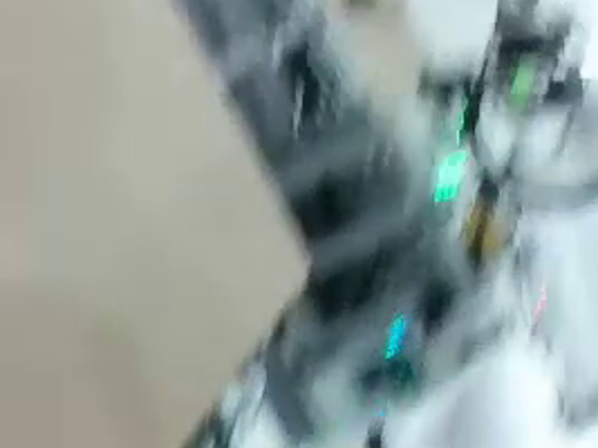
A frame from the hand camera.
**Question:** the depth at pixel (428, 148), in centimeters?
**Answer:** I'd say 276 cm.

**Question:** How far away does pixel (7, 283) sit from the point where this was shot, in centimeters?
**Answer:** 59 cm or so.

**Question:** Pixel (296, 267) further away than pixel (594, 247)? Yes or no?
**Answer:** No.

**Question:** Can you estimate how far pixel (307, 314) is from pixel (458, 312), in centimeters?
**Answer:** 56 cm

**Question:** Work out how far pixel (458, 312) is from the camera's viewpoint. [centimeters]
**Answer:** About 274 cm.

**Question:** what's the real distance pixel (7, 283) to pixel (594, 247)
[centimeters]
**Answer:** Roughly 285 cm in a straight line.

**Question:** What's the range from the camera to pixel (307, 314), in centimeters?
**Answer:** Depth: 295 cm.

